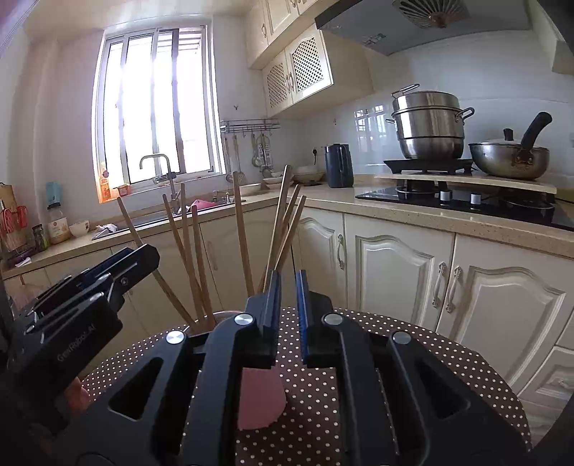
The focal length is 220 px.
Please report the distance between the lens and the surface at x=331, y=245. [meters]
Close to 0.878 m.
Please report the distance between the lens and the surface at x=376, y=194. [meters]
Close to 0.784 m.
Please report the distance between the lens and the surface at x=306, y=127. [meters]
Close to 1.701 m.
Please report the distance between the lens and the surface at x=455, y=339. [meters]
Close to 0.430 m.
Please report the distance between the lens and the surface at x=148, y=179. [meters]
Close to 1.271 m.
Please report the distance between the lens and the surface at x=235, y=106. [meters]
Close to 1.441 m.
